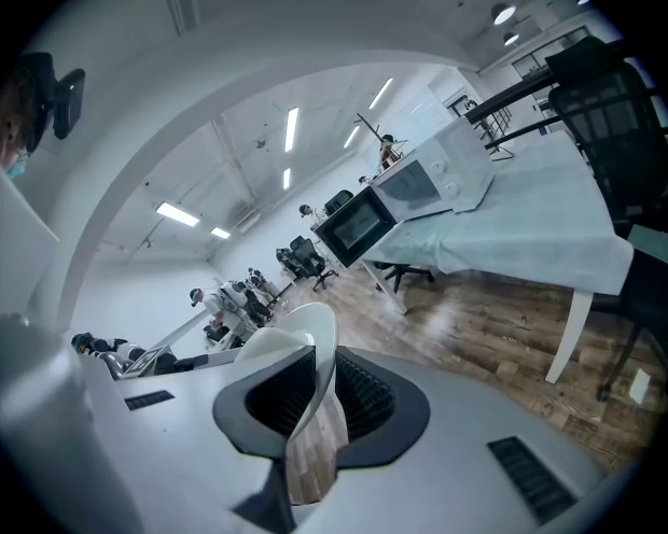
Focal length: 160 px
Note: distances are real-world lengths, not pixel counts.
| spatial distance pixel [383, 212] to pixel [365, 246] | 18.8 cm |
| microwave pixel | [358, 229] |
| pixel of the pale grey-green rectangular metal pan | not in the image |
